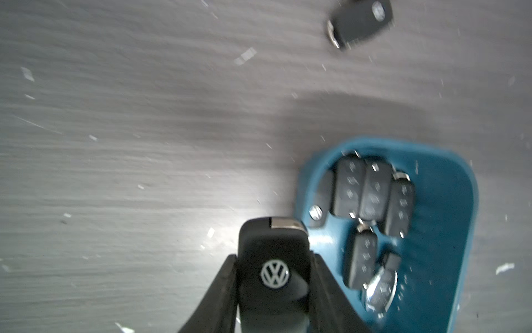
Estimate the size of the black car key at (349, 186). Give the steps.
True span ~ 5.9 cm
Edges: (346, 217), (352, 156)
Apparent span = sqrt((352 - 346)**2 + (217 - 156)**2) = 61 px
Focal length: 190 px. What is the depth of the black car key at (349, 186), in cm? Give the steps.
Depth = focal length * true span / apparent span = 190 * 5.9 / 61 = 18.4 cm
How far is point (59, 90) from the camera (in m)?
0.161
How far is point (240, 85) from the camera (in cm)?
18.5
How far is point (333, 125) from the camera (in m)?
0.206
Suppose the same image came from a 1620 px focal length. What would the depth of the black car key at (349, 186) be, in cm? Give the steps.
Depth = focal length * true span / apparent span = 1620 * 5.9 / 61 = 156.7 cm
